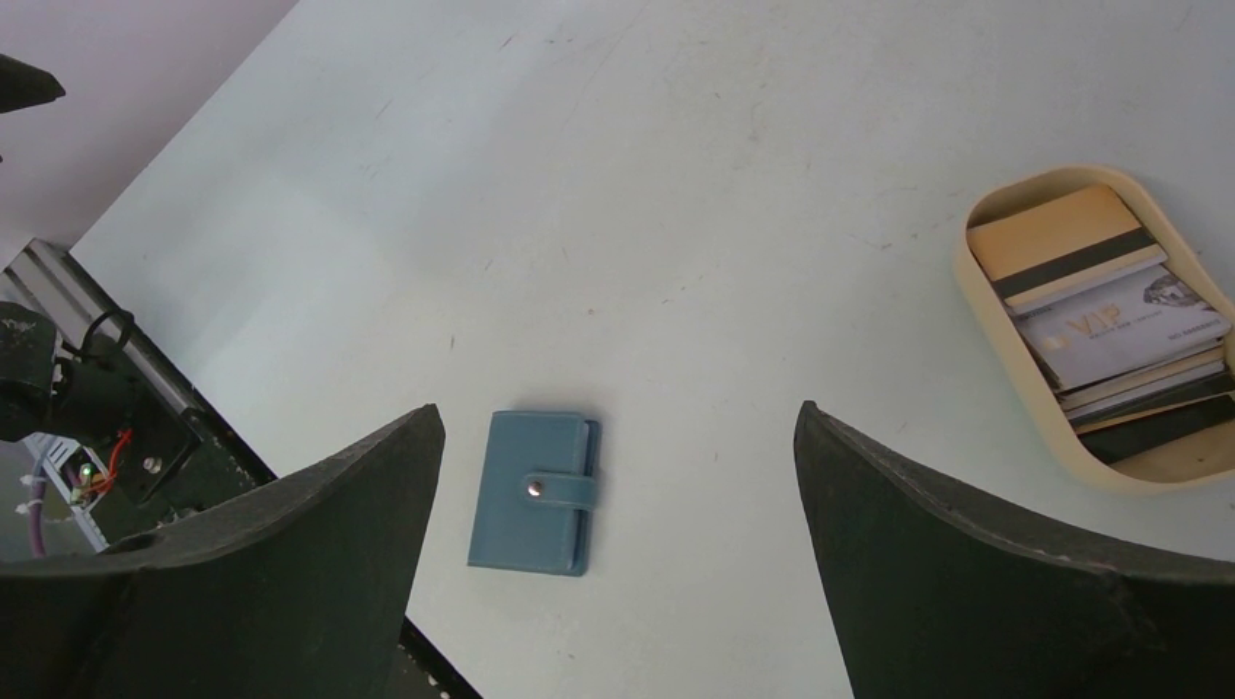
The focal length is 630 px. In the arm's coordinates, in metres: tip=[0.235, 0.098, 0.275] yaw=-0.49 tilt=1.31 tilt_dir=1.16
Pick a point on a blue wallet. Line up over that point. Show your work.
Blue wallet: pixel (538, 487)
Going straight down, the gripper lands at: (735, 544)
Gap right in the picture ≈ -0.121 m
Gap up in the picture ≈ 0.036 m
Picture right, in the arm's axes = (cos(yaw), sin(yaw)) = (cos(-0.49), sin(-0.49)) = (0.882, -0.471)
Picture up, in the arm's axes = (-sin(yaw), cos(yaw)) = (0.471, 0.882)
Move = gap right × picture right + gap up × picture up = -0.121 × (0.882, -0.471) + 0.036 × (0.471, 0.882) = (-0.090, 0.089) m
Target = tip + move = (0.235, 0.098) + (-0.090, 0.089) = (0.145, 0.187) m
Length of the move = √((-0.090)² + 0.089²) = 0.127 m
Already lined up (within 0.02 m)? 0.127 ≥ 0.02, so no
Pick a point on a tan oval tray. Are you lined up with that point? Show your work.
Tan oval tray: pixel (1190, 462)
Going straight down, the gripper lands at: (735, 544)
Gap right in the picture ≈ 0.244 m
Gap up in the picture ≈ 0.033 m
Picture right, in the arm's axes = (cos(yaw), sin(yaw)) = (cos(-0.49), sin(-0.49)) = (0.882, -0.471)
Picture up, in the arm's axes = (-sin(yaw), cos(yaw)) = (0.471, 0.882)
Move = gap right × picture right + gap up × picture up = 0.244 × (0.882, -0.471) + 0.033 × (0.471, 0.882) = (0.231, -0.086) m
Target = tip + move = (0.235, 0.098) + (0.231, -0.086) = (0.466, 0.012) m
Length of the move = √(0.231² + (-0.086)²) = 0.246 m
Lined up (within 0.02 m)? 0.246 ≥ 0.02, so no
